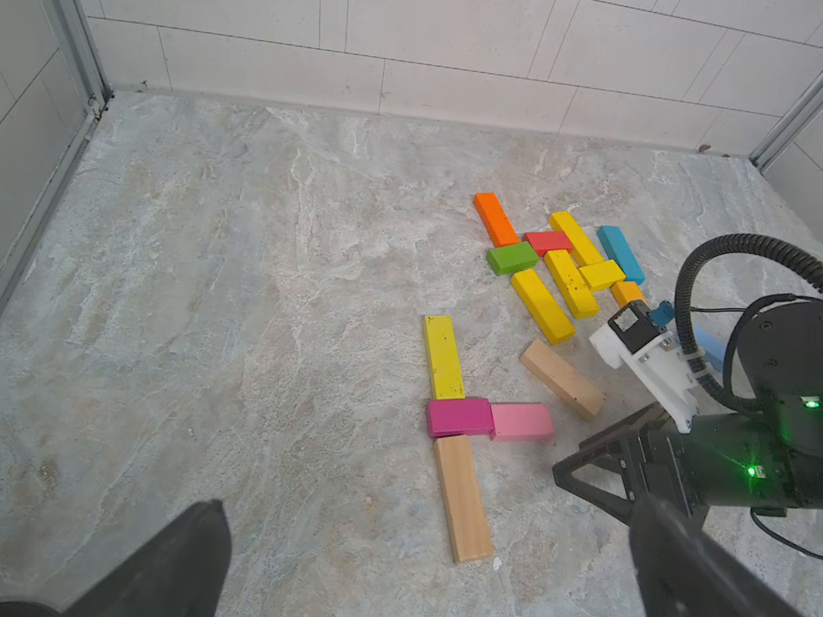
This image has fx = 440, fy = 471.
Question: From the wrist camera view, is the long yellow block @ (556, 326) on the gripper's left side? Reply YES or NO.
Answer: NO.

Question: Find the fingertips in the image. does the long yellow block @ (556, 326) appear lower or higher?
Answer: Higher.

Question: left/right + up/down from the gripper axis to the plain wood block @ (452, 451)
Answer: Right 0.7 inches and down 8.3 inches.

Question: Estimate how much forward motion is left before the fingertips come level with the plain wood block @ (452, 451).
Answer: 8.0 inches.

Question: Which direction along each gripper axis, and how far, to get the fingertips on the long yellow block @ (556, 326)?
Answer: Right 5.3 inches, down 7.1 inches and forward 13.2 inches.

